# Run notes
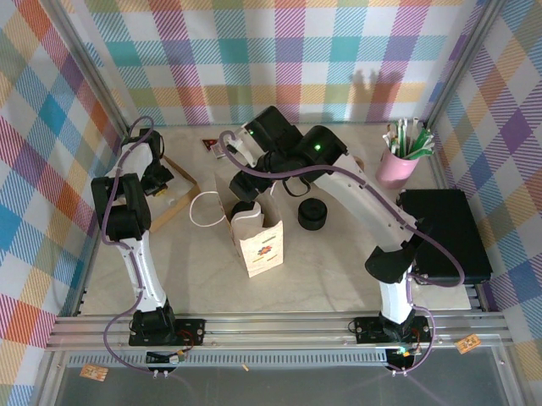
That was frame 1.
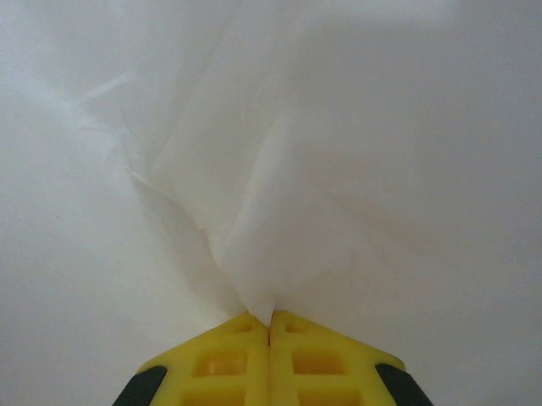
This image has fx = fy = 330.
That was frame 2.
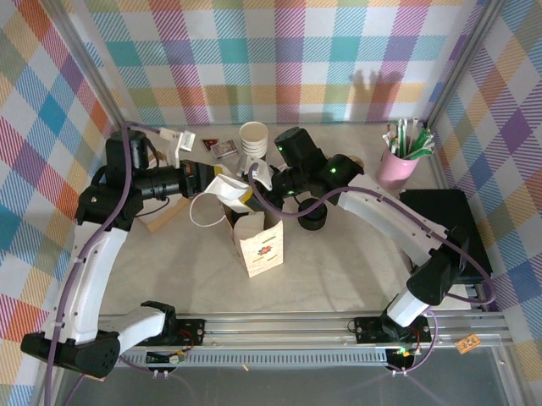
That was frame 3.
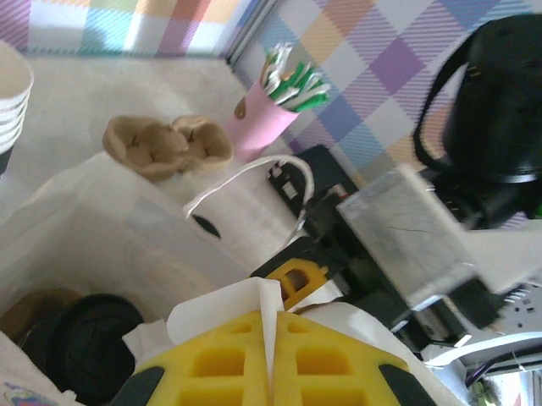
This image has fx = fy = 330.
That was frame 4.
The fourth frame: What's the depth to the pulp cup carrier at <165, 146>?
53.5 cm
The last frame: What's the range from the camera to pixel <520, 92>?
13.6 cm
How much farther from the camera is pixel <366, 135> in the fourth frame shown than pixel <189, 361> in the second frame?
74.5 cm
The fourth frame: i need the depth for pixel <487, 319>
10.3 cm
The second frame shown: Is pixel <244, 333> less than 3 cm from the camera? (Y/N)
N
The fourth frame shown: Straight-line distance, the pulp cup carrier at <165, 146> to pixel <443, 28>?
58.9 cm
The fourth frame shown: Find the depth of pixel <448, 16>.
64.4 cm
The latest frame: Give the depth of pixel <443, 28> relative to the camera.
65.6 cm
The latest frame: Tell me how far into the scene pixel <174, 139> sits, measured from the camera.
54.0 cm
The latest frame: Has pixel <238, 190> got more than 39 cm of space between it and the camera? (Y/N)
Y
